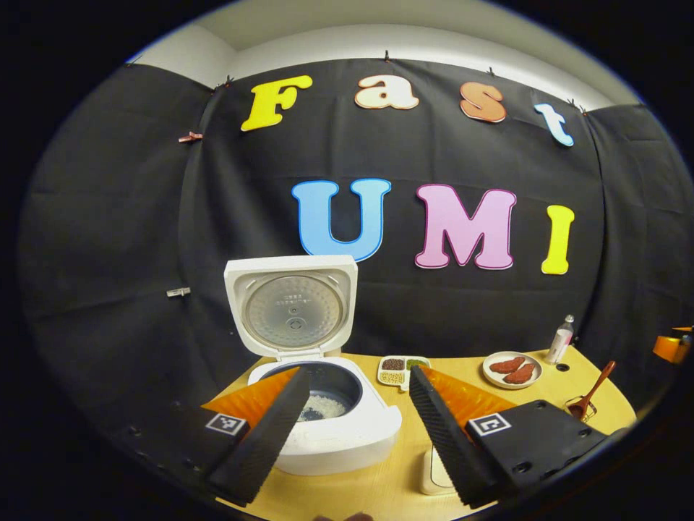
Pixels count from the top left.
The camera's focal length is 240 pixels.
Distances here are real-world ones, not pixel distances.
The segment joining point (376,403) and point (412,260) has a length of five hundred eight millimetres.
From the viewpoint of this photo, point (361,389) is three hundred fifty-three millimetres away.
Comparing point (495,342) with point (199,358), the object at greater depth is point (199,358).
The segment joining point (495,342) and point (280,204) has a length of nine hundred thirty-nine millimetres.
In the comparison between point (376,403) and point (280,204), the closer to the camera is point (376,403).
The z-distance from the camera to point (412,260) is seven hundred five millimetres.
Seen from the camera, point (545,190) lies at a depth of five hundred seventy-seven millimetres.
